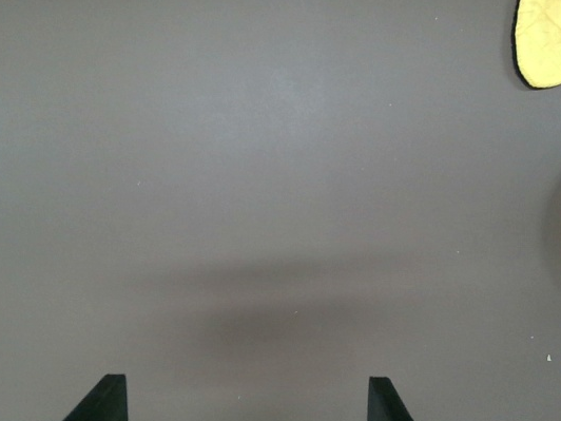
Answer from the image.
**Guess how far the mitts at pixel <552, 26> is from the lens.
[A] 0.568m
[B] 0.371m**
[A] 0.568m

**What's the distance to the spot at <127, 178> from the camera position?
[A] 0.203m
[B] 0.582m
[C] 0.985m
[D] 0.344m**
[B] 0.582m

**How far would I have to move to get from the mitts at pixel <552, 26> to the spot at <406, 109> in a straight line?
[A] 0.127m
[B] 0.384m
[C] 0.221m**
[C] 0.221m

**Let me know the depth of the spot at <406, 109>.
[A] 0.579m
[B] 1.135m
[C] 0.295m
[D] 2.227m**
[A] 0.579m

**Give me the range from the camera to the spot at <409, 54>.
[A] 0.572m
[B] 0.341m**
[A] 0.572m

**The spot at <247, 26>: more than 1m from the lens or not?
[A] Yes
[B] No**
[B] No

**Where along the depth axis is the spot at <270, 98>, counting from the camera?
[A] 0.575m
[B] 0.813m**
[A] 0.575m

